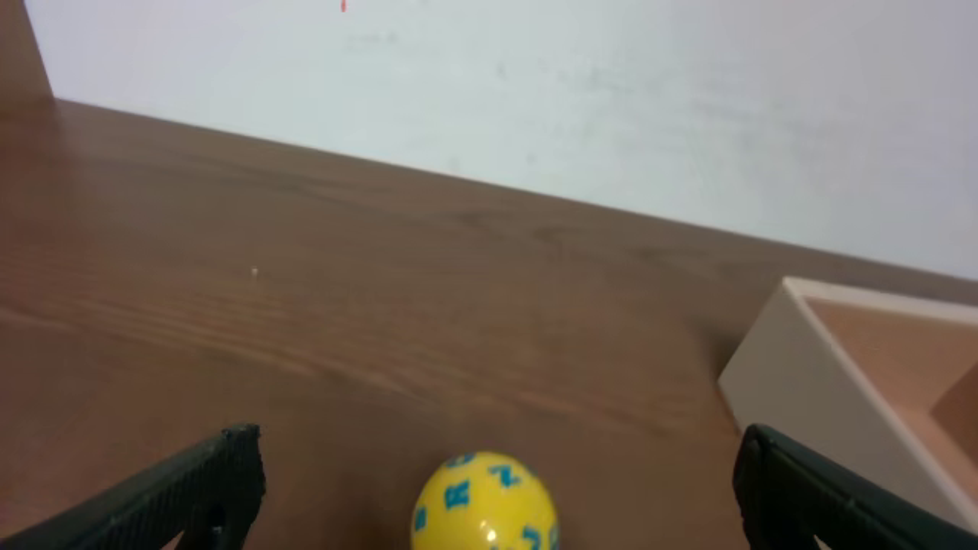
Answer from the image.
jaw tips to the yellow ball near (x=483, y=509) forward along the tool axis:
7cm
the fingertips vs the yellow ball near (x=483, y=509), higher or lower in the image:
higher
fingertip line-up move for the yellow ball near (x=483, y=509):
0cm to the left, then 11cm down
